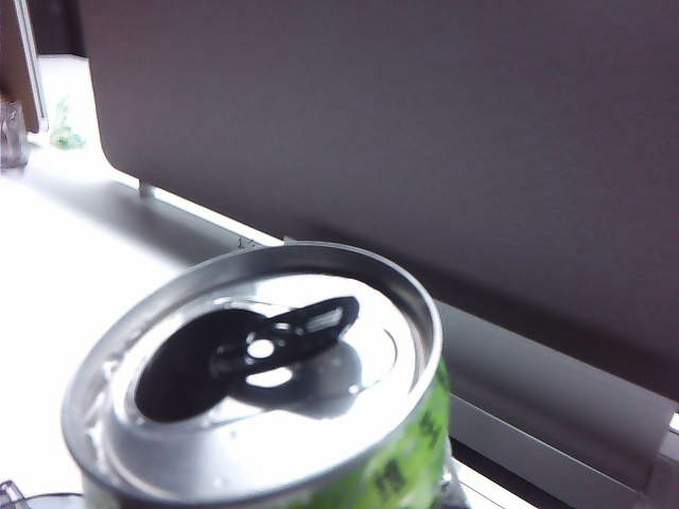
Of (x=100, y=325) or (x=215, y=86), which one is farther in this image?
(x=215, y=86)

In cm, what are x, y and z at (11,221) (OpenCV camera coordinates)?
(-42.5, -4.1, 61.5)

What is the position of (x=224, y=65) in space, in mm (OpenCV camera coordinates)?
(-134, -208, 537)

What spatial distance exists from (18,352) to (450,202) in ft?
1.25

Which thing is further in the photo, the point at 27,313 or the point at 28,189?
the point at 28,189

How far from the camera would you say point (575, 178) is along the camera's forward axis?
0.35 metres

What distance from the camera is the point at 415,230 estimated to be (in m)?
0.45

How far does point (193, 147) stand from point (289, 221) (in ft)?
0.57

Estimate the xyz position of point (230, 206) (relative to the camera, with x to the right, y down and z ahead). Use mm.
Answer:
(-144, -59, 605)

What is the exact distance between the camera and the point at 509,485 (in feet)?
1.06

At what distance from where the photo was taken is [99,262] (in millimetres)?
542

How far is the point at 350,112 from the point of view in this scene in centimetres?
45.3

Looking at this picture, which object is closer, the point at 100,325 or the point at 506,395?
the point at 506,395

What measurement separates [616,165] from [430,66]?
16.1 centimetres

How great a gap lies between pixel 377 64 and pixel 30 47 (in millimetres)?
711

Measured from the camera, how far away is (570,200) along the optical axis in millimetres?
356

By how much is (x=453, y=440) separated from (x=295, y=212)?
292 mm

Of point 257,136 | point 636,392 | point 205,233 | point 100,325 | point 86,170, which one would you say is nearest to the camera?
point 636,392

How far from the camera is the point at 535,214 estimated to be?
37.5cm

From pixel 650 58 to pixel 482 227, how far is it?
0.534 feet

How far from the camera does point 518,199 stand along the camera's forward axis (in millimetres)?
380

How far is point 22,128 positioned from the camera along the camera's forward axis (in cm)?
79.4

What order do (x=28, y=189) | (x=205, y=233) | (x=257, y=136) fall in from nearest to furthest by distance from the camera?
(x=257, y=136)
(x=205, y=233)
(x=28, y=189)
